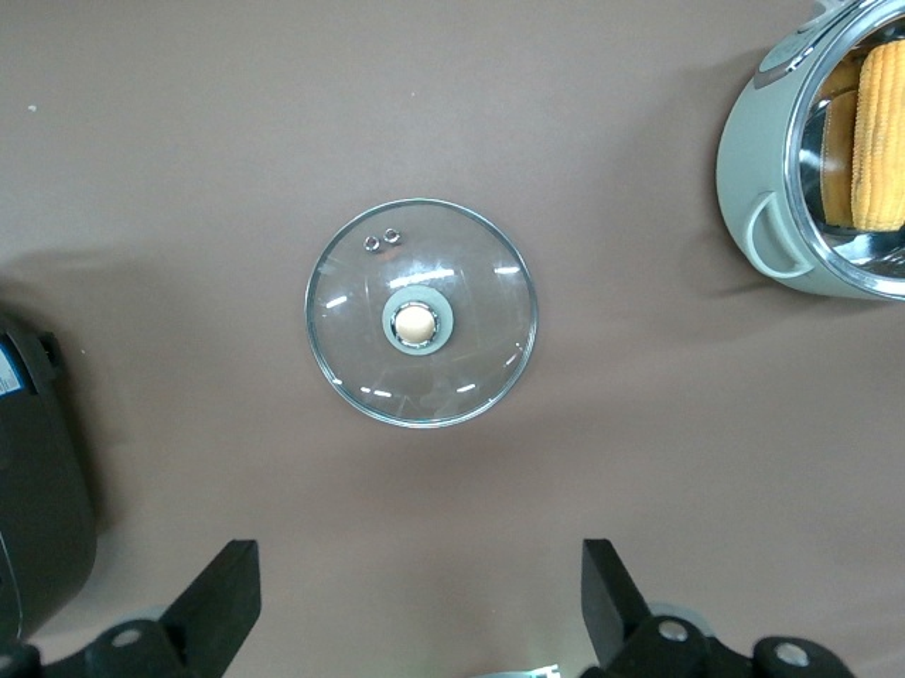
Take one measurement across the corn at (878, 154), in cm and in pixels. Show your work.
Actual span ≈ 14.5 cm
Endpoints: (878, 48), (878, 230)
Apparent span = 230 − 48 = 182 px
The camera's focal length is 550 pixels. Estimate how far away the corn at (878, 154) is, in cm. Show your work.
Depth = focal length × actual span / apparent span = 550 × 14.5 / 182 = 43.8 cm
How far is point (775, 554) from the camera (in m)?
0.62
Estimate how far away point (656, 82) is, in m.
0.53
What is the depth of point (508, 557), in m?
0.62
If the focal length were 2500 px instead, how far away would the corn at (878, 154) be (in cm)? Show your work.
Depth = focal length × actual span / apparent span = 2500 × 14.5 / 182 = 199.2 cm
